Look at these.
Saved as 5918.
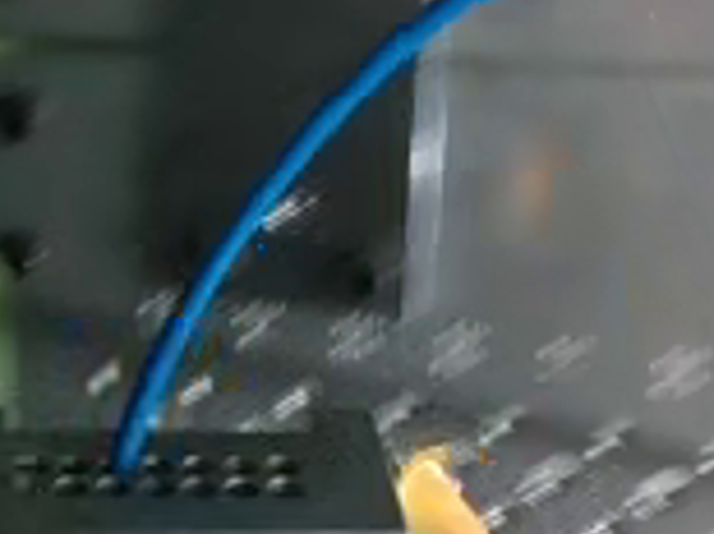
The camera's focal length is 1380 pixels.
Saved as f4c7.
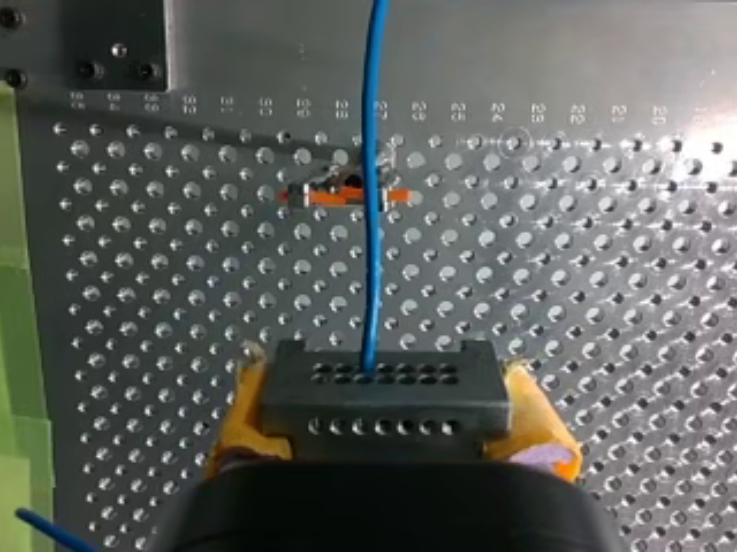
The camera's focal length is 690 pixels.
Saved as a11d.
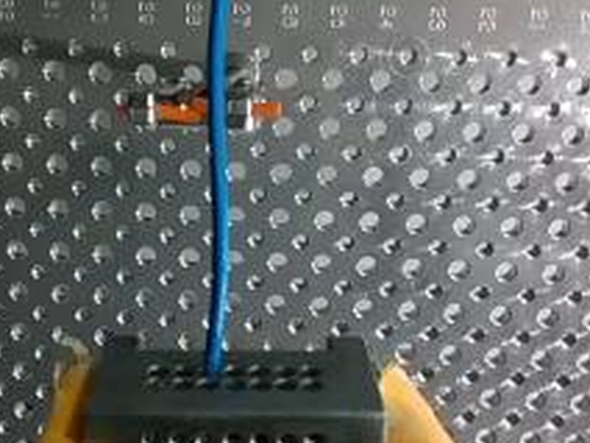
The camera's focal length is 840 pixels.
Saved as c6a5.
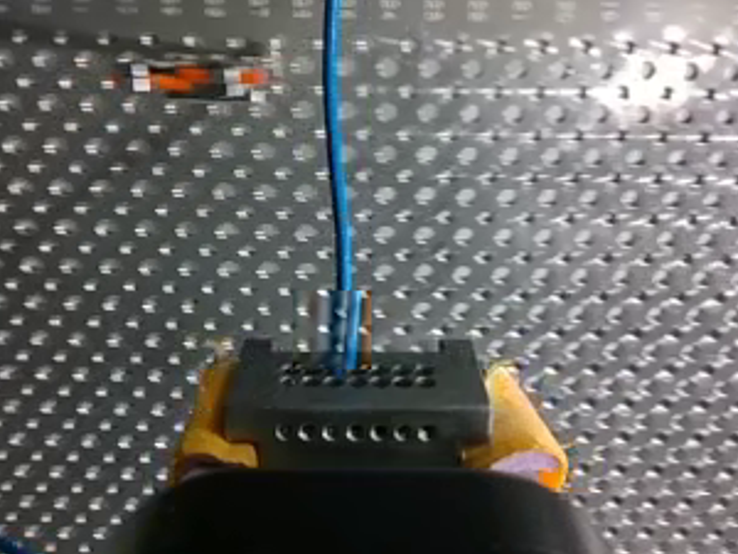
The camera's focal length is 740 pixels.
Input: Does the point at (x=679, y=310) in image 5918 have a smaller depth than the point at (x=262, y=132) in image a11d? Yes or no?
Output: yes
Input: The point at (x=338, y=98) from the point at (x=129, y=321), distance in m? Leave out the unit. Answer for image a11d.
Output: 0.139
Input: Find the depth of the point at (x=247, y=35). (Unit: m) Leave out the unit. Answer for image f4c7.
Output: 0.356
